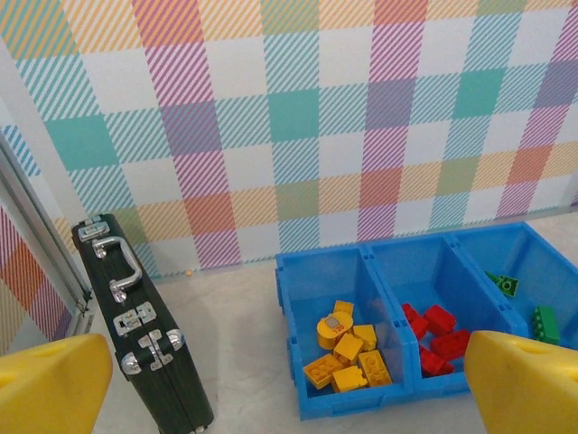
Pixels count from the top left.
<question>Please report how much more distance separates the camera from pixel <177, 123> than from pixel <499, 308>.</question>
<answer>3.4 inches</answer>
<question>I want the one farther from the camera, pixel <430, 51> or pixel <414, 213>.</question>
<answer>Pixel <414, 213></answer>
<question>Measure pixel <177, 123> to pixel <490, 199>, straight line.</question>
<answer>27.8 inches</answer>
<question>Tell me how far into the scene pixel <490, 199> sits, measured from the camera.</question>
<answer>32.2 inches</answer>
<question>Could you estimate how far pixel <335, 336> is from the camera?</question>
<answer>22.0 inches</answer>
<question>Give me the depth of pixel <196, 41>.</question>
<answer>20.4 inches</answer>
